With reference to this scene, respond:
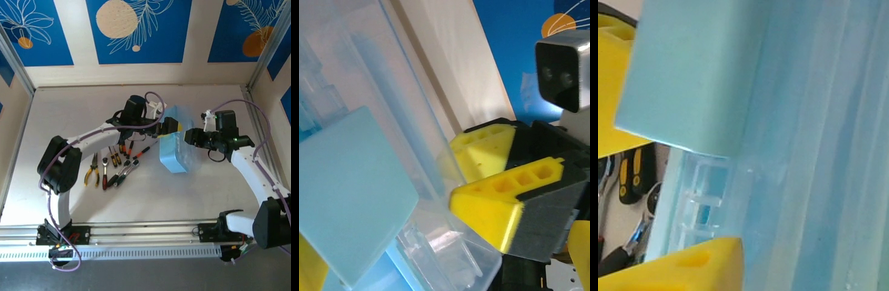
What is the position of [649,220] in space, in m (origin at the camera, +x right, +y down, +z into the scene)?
(-0.076, 0.061, 0.391)

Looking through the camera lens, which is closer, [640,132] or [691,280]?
[691,280]

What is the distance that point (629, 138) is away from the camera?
0.17 m

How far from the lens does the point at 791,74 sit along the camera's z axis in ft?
0.35

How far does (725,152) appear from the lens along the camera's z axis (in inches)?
4.38

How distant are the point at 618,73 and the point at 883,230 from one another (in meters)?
0.11

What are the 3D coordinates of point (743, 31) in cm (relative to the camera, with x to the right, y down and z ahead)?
(0.0, -2.9, 11.0)

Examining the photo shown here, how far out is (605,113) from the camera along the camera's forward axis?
17.1cm

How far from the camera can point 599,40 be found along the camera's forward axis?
160 mm

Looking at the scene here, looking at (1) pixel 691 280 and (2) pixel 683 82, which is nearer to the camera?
(1) pixel 691 280

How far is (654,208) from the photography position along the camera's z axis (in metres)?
0.37

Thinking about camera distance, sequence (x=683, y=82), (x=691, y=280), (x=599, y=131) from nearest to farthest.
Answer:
(x=691, y=280) → (x=683, y=82) → (x=599, y=131)

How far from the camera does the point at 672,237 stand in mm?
119

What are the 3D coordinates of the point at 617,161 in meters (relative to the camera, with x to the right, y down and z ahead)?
(-0.114, 0.014, 0.434)

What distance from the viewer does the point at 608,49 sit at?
160mm

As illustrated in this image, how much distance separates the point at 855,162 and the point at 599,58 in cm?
10.6

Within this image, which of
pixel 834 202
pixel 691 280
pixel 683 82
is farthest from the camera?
pixel 683 82

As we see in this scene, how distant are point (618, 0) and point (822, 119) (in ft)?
1.43

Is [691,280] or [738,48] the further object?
[738,48]

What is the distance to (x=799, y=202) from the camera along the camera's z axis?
3.97 inches

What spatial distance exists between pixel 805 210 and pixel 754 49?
42mm

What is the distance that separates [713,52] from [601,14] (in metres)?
0.08
